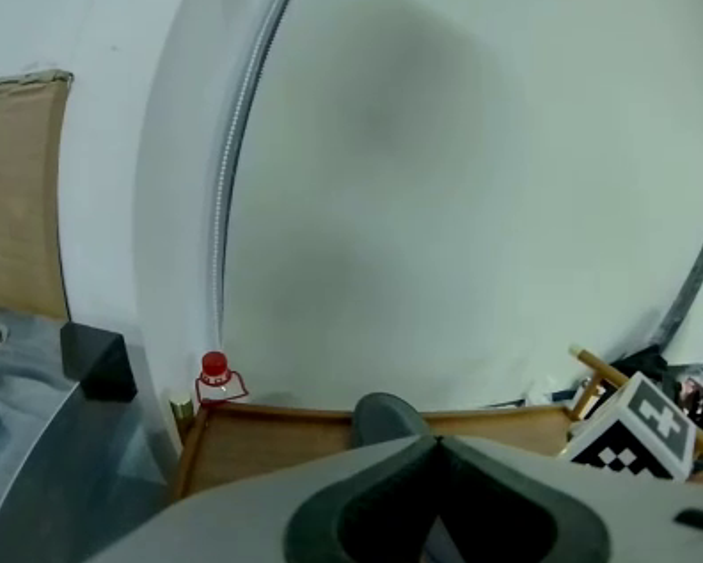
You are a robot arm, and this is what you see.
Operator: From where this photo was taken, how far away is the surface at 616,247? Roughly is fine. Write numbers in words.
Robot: fifty centimetres
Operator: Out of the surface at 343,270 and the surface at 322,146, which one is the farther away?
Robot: the surface at 343,270
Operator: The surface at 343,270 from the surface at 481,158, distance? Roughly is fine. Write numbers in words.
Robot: twenty-nine centimetres
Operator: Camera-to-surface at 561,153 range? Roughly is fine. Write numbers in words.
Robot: thirty-nine centimetres
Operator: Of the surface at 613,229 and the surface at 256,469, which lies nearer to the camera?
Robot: the surface at 256,469
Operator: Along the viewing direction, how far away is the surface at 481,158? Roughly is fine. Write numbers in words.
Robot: thirty-nine centimetres
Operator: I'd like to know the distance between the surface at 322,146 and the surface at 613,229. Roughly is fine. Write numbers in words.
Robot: seventy-two centimetres
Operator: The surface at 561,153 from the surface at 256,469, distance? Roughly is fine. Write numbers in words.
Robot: seventy centimetres
